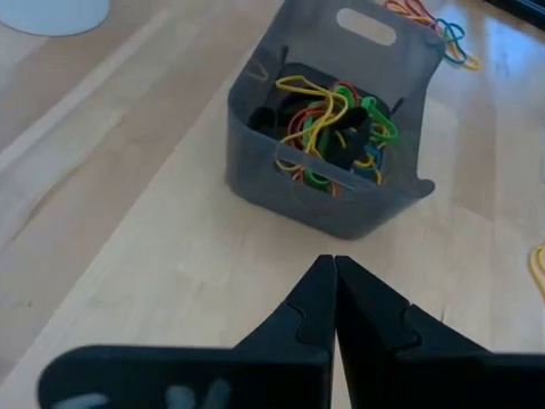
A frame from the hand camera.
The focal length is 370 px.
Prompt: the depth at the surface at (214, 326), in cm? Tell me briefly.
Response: The surface at (214, 326) is at a depth of 22.8 cm.

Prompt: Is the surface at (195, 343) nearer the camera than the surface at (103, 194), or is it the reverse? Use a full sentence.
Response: Measured from the camera, the closer of the surface at (195, 343) and the surface at (103, 194) is the surface at (195, 343).

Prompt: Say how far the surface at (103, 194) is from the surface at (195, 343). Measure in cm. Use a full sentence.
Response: A string stretched from the surface at (103, 194) to the surface at (195, 343) would measure 11.9 cm.

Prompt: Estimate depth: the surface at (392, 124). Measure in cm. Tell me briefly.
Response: The depth of the surface at (392, 124) is 33.0 cm.

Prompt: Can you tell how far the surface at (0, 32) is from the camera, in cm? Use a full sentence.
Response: Measured from the camera, the surface at (0, 32) is 30.5 cm away.

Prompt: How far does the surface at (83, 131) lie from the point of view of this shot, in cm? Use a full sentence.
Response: Measured from the camera, the surface at (83, 131) is 27.7 cm away.

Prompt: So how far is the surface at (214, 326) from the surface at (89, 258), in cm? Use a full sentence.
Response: The estimated distance from the surface at (89, 258) to the surface at (214, 326) is 8.8 cm.

